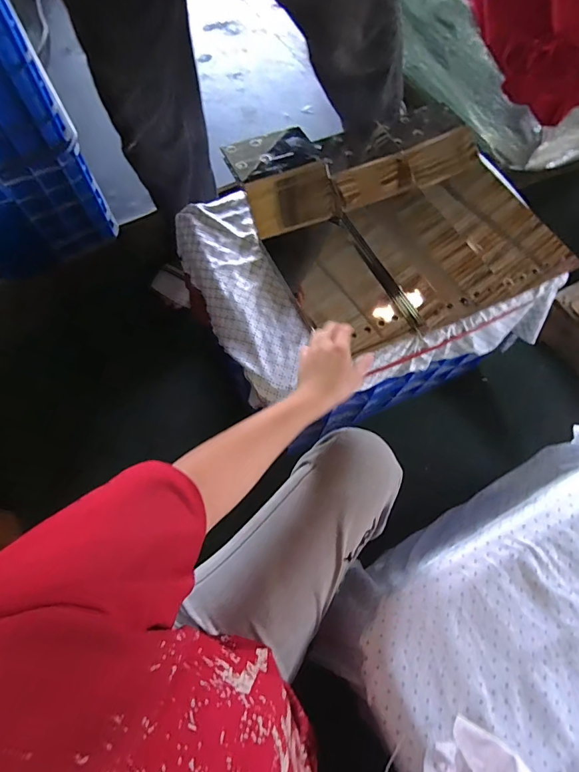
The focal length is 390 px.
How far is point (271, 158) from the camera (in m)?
0.678
